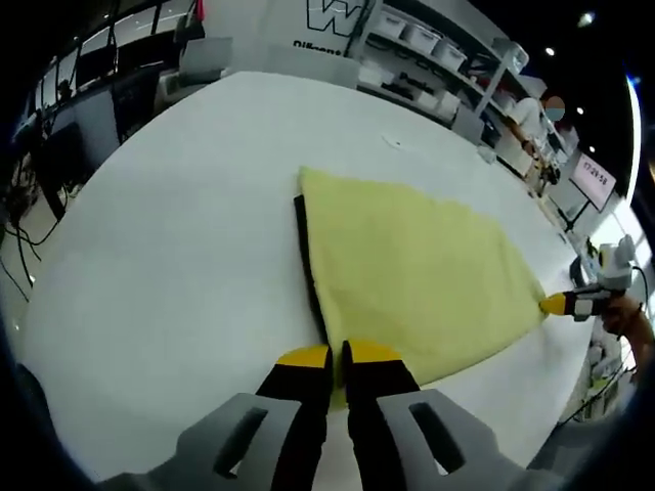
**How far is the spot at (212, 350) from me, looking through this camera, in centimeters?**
10.2

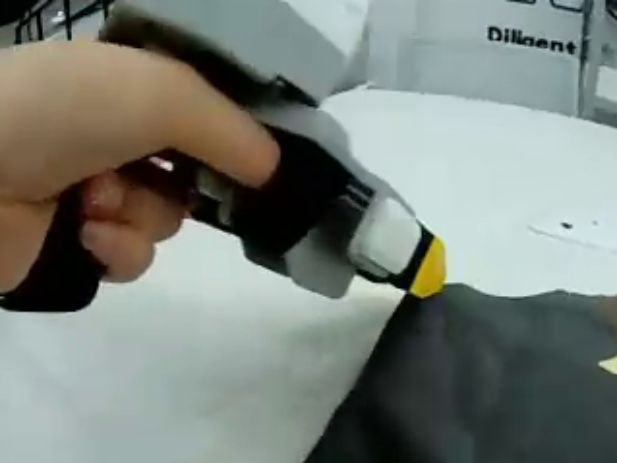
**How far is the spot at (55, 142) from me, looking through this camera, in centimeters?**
7.1

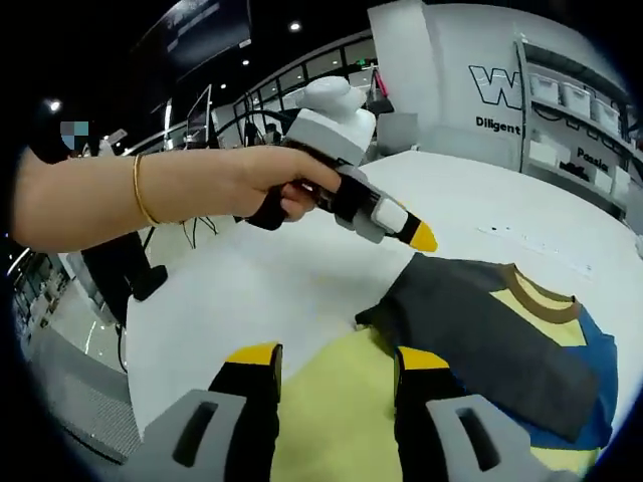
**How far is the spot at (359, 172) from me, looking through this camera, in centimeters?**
16.3

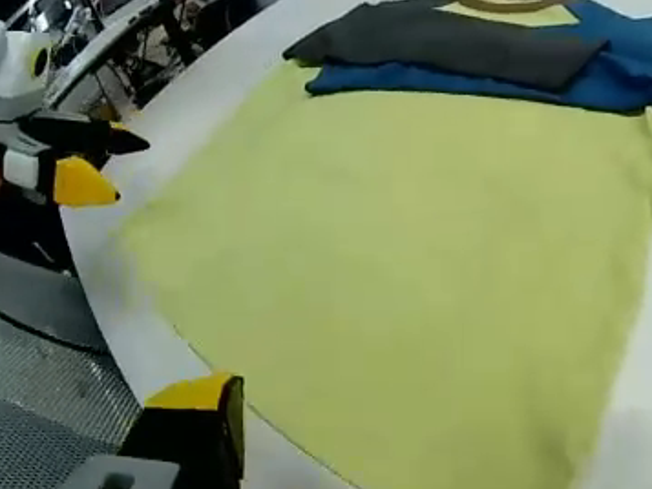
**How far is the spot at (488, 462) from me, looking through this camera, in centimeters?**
11.7

